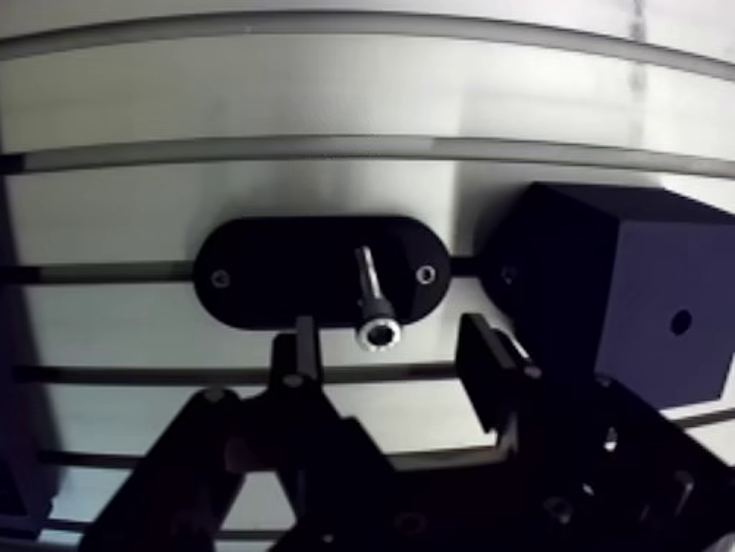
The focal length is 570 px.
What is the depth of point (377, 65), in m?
0.206
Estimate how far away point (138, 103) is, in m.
0.209
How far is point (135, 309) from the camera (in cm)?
23.7
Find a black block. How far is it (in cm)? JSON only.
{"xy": [618, 263], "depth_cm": 15.9}
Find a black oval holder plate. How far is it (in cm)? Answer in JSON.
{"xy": [276, 275], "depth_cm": 21.9}
